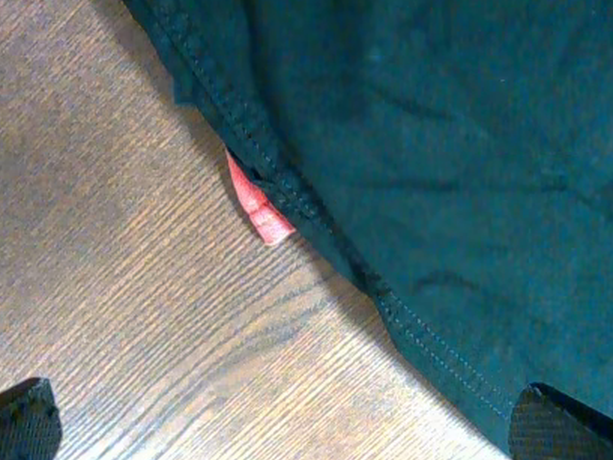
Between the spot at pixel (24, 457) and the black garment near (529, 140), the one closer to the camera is the spot at pixel (24, 457).
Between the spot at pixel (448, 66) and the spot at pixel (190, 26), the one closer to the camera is the spot at pixel (190, 26).
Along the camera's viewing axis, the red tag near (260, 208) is nineteen centimetres out.
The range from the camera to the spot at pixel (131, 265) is twenty centimetres.
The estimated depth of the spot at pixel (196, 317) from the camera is twenty centimetres.
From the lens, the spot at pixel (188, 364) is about twenty-one centimetres away.
